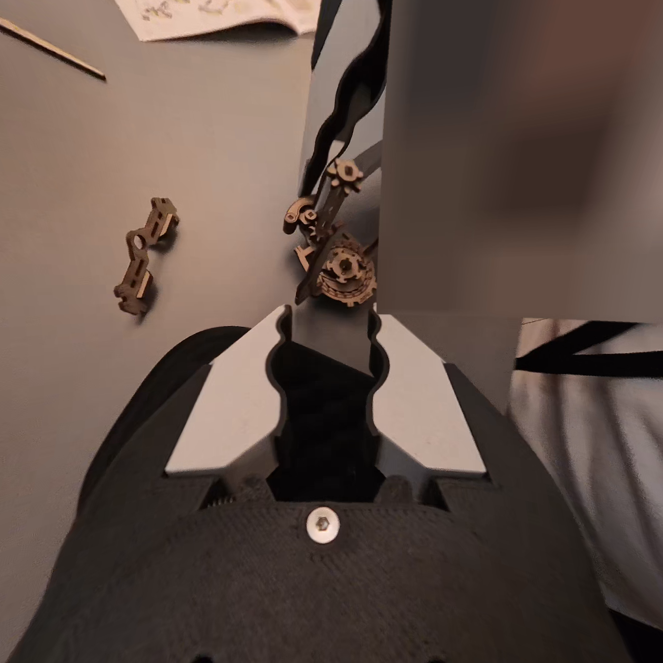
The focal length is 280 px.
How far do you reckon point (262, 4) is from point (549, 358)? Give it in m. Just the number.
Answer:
0.40
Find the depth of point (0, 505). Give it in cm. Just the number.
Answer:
12
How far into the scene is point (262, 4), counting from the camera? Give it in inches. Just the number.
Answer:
10
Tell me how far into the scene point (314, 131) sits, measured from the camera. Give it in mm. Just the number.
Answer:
159
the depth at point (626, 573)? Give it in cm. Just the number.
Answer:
17
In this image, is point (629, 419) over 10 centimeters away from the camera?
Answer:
yes
